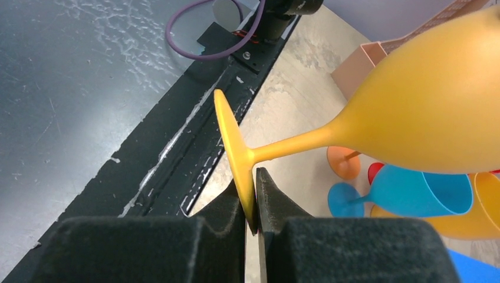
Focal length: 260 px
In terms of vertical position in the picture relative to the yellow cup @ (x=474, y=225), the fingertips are further up.
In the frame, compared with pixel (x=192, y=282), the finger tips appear higher.
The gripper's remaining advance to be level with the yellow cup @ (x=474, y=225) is 0.031m.
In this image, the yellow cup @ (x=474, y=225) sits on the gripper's right.
